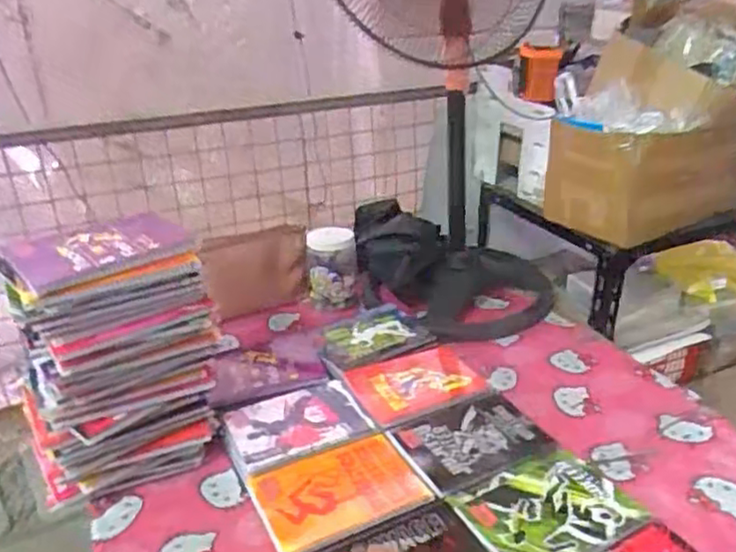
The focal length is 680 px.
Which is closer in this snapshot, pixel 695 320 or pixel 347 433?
pixel 347 433

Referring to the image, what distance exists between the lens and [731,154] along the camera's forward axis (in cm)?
122.6

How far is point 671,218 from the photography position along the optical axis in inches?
48.34

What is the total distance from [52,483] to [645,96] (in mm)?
1121

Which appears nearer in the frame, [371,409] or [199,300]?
[199,300]

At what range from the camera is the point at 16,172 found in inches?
49.40

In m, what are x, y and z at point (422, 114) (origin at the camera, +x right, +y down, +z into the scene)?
(0.137, -0.400, 1.685)

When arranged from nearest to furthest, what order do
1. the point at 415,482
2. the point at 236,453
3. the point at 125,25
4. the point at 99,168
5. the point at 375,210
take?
the point at 415,482
the point at 236,453
the point at 99,168
the point at 375,210
the point at 125,25

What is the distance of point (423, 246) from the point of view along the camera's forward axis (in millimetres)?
1459

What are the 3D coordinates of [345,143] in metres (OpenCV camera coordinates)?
(-0.047, -0.294, 1.513)

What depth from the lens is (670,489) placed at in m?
0.89

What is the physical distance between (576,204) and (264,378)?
677 millimetres

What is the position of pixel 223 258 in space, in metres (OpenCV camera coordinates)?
(-0.282, -0.034, 1.357)

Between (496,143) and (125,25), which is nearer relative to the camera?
(496,143)

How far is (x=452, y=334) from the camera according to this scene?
1.31 m

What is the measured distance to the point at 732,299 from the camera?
1469 mm

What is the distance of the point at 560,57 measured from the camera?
4.622 feet

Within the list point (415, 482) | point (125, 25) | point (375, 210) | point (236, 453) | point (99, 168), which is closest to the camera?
point (415, 482)

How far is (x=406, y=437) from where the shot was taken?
3.119 ft

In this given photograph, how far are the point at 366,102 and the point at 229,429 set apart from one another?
0.76m

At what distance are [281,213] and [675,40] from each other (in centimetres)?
84.9

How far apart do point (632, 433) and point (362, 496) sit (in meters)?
0.43

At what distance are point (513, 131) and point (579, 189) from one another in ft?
0.90
